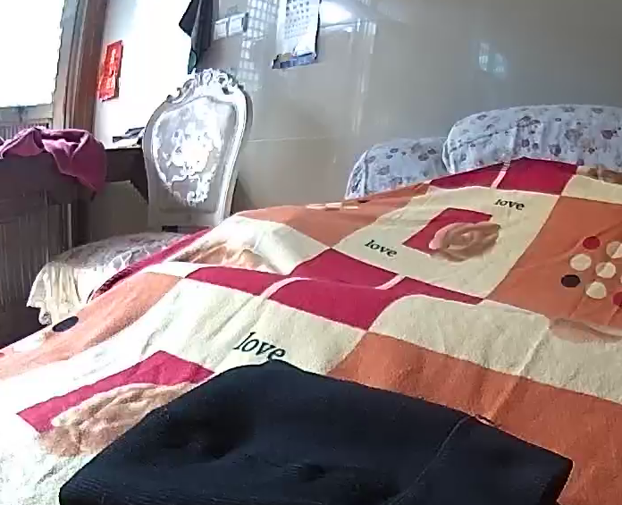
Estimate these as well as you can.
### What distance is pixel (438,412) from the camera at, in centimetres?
24.0

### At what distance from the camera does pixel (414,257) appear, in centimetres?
83.9

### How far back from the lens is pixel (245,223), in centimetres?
95.9

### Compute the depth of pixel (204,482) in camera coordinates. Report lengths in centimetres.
20.7

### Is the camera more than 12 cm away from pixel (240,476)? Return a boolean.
true

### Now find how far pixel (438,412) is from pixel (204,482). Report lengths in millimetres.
110

